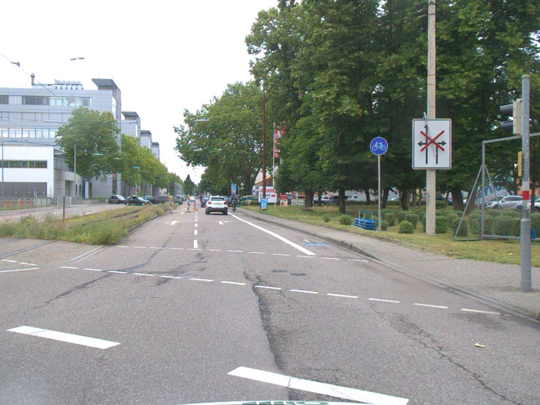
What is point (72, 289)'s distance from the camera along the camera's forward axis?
8.47 meters

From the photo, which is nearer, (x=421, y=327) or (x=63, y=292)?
(x=421, y=327)

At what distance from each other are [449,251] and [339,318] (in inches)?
314

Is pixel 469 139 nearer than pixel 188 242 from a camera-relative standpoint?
No

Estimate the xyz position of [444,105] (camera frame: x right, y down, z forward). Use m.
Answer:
(11.83, -6.26, 37.16)

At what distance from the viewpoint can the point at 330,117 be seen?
38.3 metres

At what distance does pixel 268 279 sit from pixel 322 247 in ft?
19.9

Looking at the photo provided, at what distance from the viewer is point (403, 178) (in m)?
39.5

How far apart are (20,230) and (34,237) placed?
2319 mm

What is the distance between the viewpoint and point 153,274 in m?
10.2

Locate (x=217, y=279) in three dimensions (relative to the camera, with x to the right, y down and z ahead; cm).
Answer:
(-91, 128, 947)

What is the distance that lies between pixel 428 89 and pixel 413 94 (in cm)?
194

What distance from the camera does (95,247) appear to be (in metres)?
15.6

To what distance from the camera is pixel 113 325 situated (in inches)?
244

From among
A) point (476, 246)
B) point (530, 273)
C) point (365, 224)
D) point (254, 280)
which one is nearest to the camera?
point (254, 280)

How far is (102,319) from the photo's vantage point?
640 centimetres

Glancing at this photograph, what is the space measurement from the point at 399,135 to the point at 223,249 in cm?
3035

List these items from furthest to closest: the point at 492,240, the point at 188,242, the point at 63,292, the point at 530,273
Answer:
1. the point at 188,242
2. the point at 492,240
3. the point at 530,273
4. the point at 63,292

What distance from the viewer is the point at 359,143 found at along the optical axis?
39065 mm

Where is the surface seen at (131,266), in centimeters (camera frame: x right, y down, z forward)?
(-284, 126, 1115)

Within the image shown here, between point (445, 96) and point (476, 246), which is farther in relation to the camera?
point (445, 96)

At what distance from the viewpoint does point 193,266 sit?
11340 mm

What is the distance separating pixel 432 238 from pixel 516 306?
311 inches
